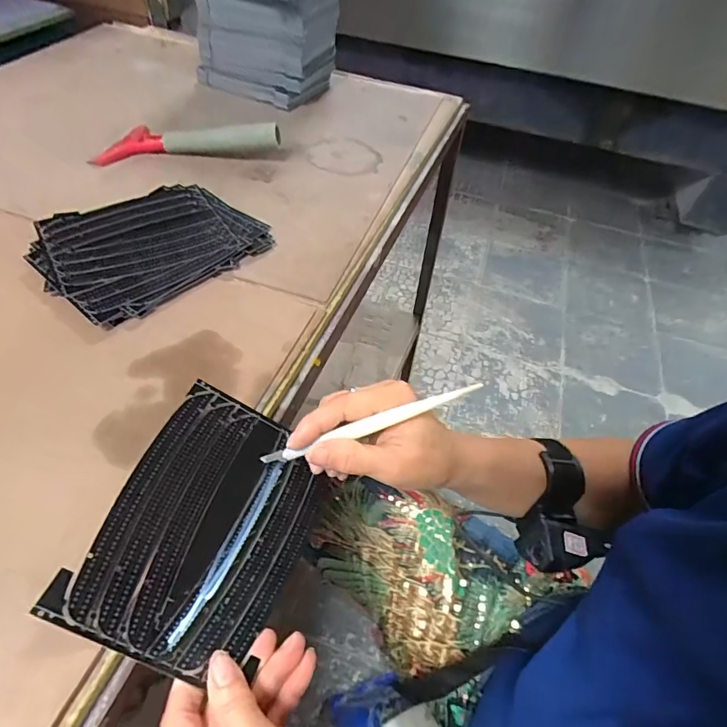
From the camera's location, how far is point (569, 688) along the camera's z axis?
0.874ft

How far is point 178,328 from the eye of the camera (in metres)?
0.387

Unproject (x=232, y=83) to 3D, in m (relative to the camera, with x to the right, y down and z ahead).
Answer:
(-0.196, -0.418, 0.699)

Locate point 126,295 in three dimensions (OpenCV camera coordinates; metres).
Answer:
(-0.201, -0.057, 0.397)

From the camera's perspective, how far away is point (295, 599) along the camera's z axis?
0.961 meters

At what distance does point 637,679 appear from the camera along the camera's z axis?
0.720 ft

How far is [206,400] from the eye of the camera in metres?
0.328

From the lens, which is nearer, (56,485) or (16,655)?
(16,655)

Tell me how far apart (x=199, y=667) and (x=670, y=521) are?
0.268 meters

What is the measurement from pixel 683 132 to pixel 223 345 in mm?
1416

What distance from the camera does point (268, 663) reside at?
0.267 m

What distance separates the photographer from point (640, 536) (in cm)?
26.3

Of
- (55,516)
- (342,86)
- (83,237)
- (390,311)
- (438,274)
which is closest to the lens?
(55,516)

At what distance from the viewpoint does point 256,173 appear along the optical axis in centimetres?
55.2

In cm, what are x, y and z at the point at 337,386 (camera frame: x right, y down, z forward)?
(-5.5, 5.0, 99.7)

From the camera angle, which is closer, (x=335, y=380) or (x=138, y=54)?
(x=138, y=54)

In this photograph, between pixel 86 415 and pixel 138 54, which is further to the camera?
pixel 138 54

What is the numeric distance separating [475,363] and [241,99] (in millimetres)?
925

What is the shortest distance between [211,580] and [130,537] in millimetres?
53

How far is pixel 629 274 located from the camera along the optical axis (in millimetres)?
1612

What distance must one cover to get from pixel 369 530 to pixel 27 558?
1.105ft

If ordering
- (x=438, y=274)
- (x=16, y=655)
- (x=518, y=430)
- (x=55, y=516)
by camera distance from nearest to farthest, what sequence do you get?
(x=16, y=655), (x=55, y=516), (x=518, y=430), (x=438, y=274)

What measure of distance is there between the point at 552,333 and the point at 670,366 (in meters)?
0.332
